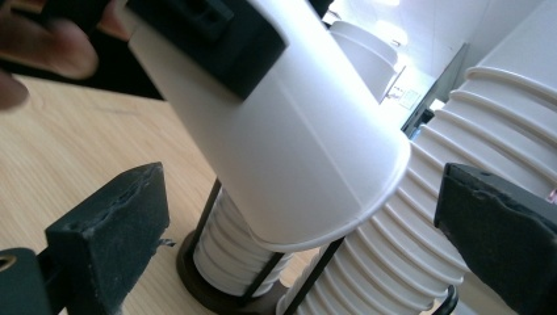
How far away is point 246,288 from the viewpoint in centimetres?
24.0

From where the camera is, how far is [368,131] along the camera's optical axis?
0.325ft

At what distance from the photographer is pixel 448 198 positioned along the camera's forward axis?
0.285ft

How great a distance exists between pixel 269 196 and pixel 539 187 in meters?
0.16

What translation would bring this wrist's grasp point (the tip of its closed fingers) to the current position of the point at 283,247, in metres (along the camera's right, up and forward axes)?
(-0.007, -0.031, 0.007)

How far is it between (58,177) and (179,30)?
28.6cm

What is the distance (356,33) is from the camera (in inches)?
7.78

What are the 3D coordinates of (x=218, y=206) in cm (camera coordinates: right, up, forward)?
(-4.9, -4.2, 24.0)

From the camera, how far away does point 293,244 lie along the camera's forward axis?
117 mm

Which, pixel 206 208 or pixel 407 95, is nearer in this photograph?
pixel 206 208

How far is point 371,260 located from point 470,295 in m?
1.61

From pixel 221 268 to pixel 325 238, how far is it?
155 mm

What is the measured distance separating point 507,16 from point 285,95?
3.68 m

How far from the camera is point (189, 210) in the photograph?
1.120 ft

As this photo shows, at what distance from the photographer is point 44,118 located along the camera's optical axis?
344 mm

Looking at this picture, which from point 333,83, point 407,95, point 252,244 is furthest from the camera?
point 407,95

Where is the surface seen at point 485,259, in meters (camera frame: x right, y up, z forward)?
(0.055, -0.027, 0.075)

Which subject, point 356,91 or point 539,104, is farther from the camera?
point 539,104

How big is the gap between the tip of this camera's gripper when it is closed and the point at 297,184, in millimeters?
16

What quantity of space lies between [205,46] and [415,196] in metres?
0.16

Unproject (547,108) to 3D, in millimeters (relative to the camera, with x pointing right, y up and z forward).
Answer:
(142, 26, 149)

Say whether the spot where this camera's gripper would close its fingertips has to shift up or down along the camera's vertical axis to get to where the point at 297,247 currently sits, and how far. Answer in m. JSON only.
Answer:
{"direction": "down", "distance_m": 0.030}

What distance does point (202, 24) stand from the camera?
0.07 metres

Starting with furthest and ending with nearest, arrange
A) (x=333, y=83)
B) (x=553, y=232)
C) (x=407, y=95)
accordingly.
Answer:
(x=407, y=95), (x=333, y=83), (x=553, y=232)

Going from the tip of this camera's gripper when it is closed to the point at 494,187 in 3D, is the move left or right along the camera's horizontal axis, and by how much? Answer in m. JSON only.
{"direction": "right", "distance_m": 0.048}

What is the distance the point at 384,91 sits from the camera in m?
0.22

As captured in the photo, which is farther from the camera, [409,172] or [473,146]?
[409,172]
